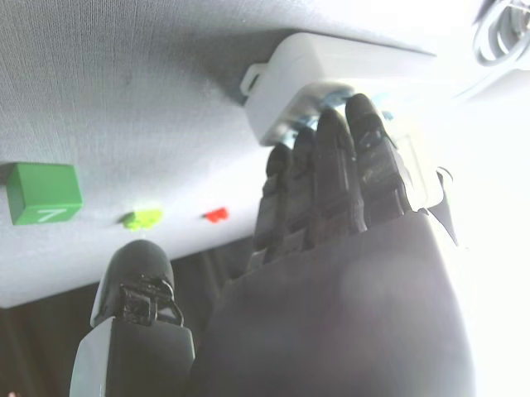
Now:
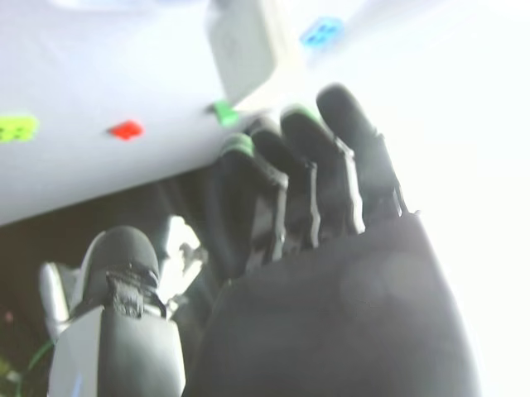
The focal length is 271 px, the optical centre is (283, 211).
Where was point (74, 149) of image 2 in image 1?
[169, 230]
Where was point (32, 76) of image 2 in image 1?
[185, 182]
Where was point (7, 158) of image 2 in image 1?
[116, 239]
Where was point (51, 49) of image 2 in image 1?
[213, 165]
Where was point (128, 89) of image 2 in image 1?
[240, 187]
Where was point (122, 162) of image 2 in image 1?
[193, 237]
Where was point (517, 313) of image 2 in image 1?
out of view
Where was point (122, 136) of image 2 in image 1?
[211, 219]
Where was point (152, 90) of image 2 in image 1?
[256, 186]
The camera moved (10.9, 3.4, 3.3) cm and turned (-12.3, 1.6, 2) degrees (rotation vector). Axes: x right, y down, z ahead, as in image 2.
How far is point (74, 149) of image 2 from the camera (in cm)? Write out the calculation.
In image 1: (169, 230)
Lens distortion: small
Corrected for the turn = (169, 230) rotated by (12.3, -1.6, -2) degrees = (159, 176)
Shift in x = 159 - 74 = 85 px
Pixels from centre = 159 - 283 = -124 px
Depth = (focal length × move right - pixels from centre × move ahead) / shift = (271 × 10.9 - (-124) × 3.3) / 85 = (2953.9 - (-409.2)) / 85 = 3363.1 / 85 = 39.6 cm
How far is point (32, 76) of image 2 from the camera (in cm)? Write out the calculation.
In image 1: (185, 182)
Lens distortion: too large to triangulate
Depth ≈ 23.2 cm
